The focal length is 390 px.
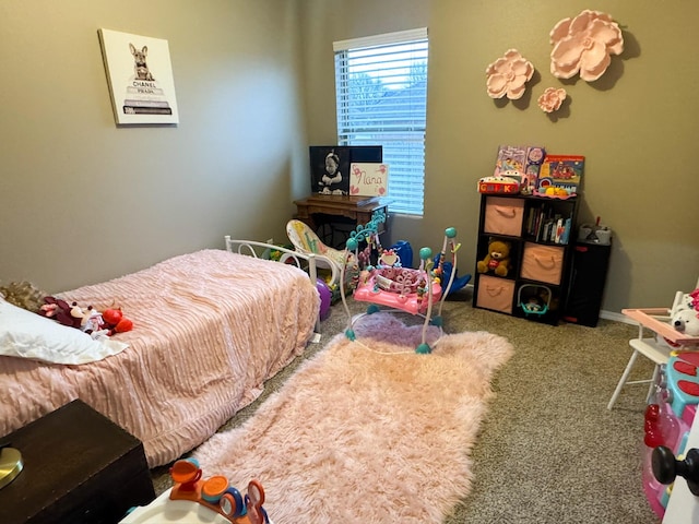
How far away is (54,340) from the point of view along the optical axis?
4.97 feet

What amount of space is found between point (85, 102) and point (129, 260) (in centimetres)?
96

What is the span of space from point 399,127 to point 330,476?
2.83 metres

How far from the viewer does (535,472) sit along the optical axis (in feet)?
5.41

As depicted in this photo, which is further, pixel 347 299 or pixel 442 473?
pixel 347 299

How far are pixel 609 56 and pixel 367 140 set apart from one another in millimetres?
1903

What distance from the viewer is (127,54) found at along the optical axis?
2328 mm

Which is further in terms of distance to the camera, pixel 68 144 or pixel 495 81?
pixel 495 81

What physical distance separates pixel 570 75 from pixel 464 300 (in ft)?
5.81

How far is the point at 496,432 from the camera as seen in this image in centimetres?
186

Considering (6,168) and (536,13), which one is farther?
(536,13)

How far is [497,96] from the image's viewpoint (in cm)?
287

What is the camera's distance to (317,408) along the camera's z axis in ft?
6.57

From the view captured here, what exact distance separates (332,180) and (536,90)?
1.76m

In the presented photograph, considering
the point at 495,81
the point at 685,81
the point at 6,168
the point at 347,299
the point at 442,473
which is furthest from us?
the point at 347,299

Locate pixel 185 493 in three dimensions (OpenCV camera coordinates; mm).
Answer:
(-466, 658, 1116)

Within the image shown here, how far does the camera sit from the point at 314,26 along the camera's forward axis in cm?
350

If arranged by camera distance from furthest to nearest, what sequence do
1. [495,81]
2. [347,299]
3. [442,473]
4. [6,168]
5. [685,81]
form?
1. [347,299]
2. [495,81]
3. [685,81]
4. [6,168]
5. [442,473]

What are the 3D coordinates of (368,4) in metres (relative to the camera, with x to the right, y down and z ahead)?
(0.16, -2.10, 3.22)

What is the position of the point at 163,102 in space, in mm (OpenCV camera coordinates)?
(-1213, -1043, 2566)

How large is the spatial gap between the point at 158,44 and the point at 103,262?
1.42 meters

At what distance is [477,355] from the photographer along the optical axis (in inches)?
96.1

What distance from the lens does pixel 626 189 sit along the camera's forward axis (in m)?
2.65
